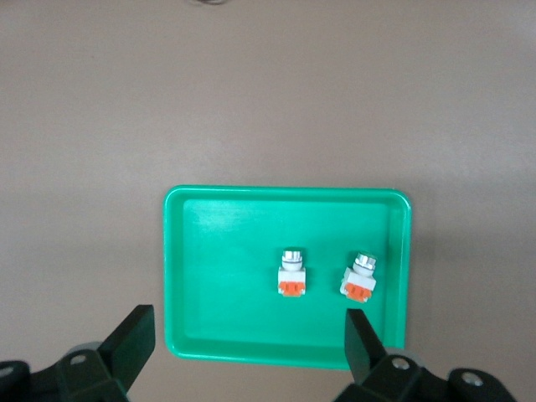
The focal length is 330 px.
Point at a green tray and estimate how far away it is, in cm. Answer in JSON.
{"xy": [228, 234], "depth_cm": 47.4}
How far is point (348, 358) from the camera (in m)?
0.143
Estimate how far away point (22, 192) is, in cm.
49.4
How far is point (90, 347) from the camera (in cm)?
11.3
